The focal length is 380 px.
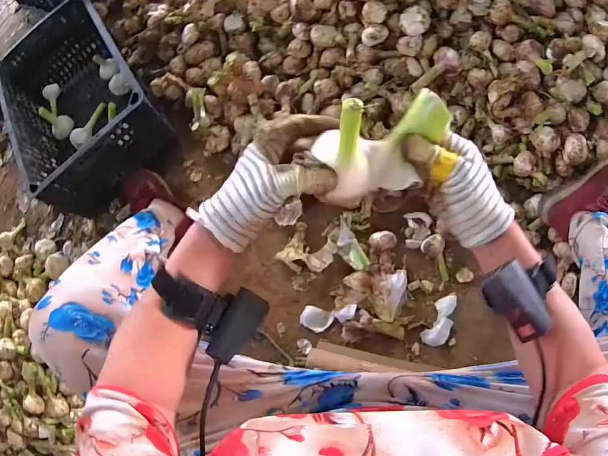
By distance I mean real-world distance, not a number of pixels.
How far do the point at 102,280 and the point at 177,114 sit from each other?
1.639 ft

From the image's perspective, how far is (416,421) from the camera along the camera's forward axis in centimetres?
24.5

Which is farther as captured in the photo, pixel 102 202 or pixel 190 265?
pixel 102 202

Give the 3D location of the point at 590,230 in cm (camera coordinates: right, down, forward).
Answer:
(48.6, 0.9, 51.4)

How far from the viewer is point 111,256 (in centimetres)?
47.9

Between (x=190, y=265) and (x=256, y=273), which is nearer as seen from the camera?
(x=190, y=265)

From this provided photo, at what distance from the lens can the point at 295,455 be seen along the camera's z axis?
21.5 centimetres

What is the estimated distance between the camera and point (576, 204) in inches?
22.11

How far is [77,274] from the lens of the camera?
1.333 feet

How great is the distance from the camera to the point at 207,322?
0.32m

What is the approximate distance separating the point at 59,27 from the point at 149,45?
28.5 centimetres

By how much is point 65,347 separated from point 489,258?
43.0cm

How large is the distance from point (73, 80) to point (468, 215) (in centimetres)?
97.6

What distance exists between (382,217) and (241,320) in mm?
468

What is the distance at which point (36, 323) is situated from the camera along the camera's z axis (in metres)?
0.33

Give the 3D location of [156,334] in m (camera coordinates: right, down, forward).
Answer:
(-0.121, 0.088, 0.287)

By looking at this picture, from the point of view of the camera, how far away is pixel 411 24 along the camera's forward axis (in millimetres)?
621

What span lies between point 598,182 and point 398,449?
2.015 ft

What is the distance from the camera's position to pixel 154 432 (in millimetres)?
242

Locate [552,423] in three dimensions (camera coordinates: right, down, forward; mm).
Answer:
(210, 173, 244)
